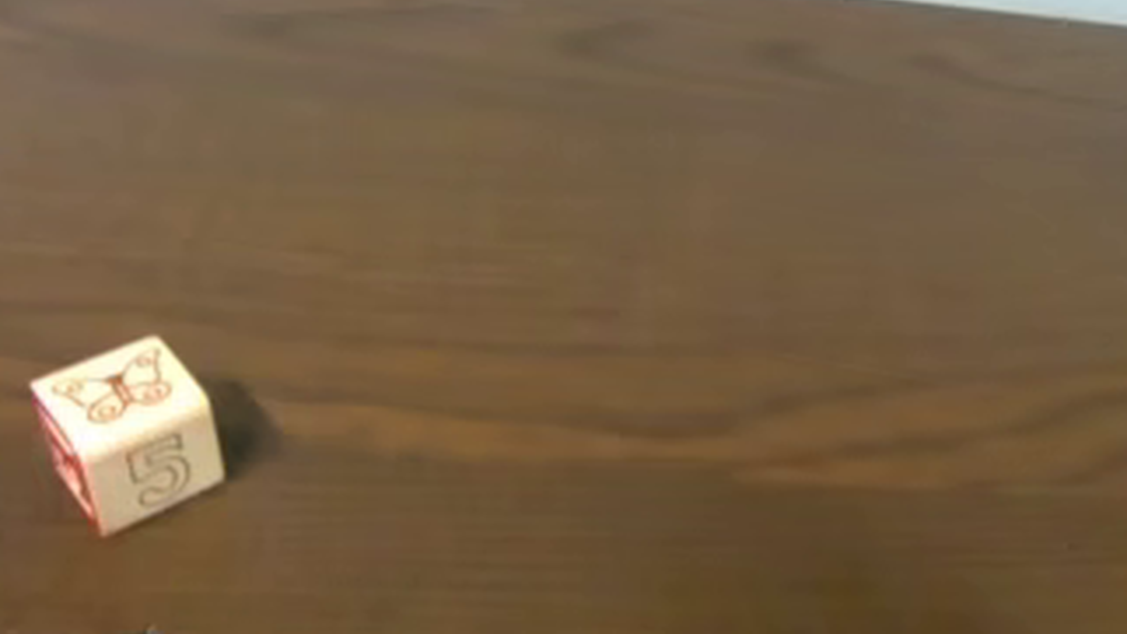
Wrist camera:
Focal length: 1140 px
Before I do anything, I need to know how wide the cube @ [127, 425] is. 36 mm
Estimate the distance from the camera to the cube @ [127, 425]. 257 mm
